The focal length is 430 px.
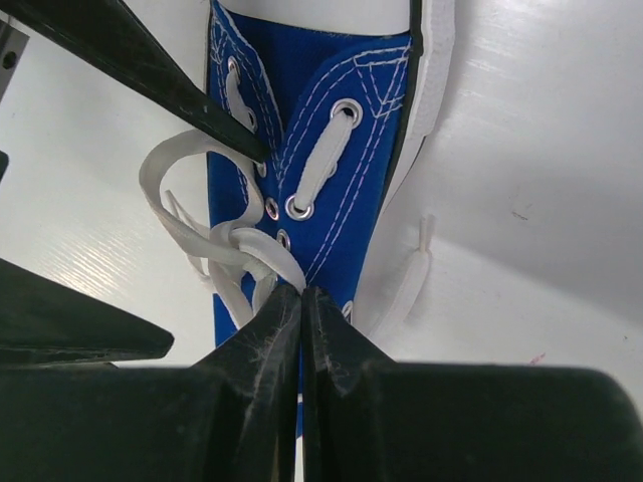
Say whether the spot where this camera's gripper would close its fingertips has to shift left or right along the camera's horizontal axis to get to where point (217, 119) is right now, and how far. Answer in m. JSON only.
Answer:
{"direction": "left", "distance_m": 0.024}

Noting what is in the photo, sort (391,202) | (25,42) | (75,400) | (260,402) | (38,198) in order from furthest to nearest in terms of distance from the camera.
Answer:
(38,198), (391,202), (25,42), (260,402), (75,400)

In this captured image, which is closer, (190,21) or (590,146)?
(590,146)

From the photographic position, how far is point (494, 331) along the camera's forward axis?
0.18 meters

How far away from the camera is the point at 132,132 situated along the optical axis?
23.7 cm

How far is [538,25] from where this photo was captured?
13.3 centimetres

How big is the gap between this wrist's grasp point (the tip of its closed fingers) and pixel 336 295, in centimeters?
1.5

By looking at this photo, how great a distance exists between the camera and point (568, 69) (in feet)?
0.44

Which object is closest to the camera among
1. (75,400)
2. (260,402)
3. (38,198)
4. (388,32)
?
(75,400)

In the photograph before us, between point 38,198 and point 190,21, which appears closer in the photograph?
point 190,21

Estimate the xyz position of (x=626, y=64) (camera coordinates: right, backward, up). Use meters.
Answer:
(0.089, -0.127, 0.051)

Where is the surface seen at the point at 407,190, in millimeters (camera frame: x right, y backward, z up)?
(34, -175, 20)

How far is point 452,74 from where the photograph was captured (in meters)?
0.15

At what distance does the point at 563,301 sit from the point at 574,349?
2.2 cm

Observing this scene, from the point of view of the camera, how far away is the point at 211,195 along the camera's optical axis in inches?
7.42

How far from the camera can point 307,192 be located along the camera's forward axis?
140mm

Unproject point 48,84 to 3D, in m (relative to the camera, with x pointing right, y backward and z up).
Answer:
(-0.166, -0.256, 0.095)

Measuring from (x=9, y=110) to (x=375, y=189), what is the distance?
0.930 feet

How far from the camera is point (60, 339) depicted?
0.12 meters

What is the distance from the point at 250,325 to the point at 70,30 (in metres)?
0.08

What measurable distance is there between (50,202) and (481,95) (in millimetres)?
301

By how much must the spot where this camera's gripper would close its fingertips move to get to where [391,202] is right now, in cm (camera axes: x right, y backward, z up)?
(3.6, -3.1, 3.4)

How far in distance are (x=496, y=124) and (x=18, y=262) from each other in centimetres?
41.1

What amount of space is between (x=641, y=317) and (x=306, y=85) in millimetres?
140

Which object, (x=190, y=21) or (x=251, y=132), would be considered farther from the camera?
(x=190, y=21)

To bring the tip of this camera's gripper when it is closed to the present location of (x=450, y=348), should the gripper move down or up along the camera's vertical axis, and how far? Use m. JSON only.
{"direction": "down", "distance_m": 0.031}

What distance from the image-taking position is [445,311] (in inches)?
7.48
